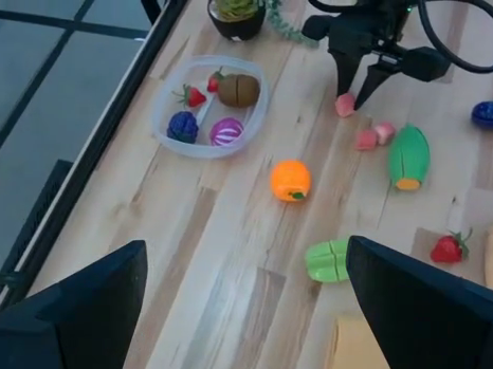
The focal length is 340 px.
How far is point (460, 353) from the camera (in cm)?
6.3
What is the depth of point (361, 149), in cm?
48.3
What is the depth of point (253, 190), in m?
0.500
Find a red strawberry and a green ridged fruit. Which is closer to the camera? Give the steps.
Red strawberry: at (451, 250), depth ≈ 38.6 cm
Green ridged fruit: at (408, 149), depth ≈ 42.8 cm
Compare the depths: 38.6 < 42.8
Closer to the camera: red strawberry
